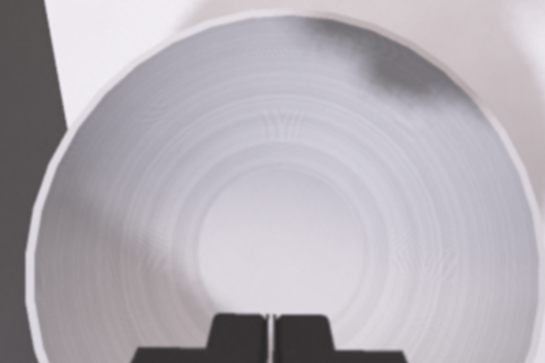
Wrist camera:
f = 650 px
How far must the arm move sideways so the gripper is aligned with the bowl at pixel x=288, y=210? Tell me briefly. 0.8 cm to the right, approximately.
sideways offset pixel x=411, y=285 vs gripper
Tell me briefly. Around 6.6 cm to the right.
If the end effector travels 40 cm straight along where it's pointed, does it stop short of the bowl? No
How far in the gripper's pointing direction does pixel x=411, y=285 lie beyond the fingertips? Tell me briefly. Pixel x=411, y=285: 15.3 cm.
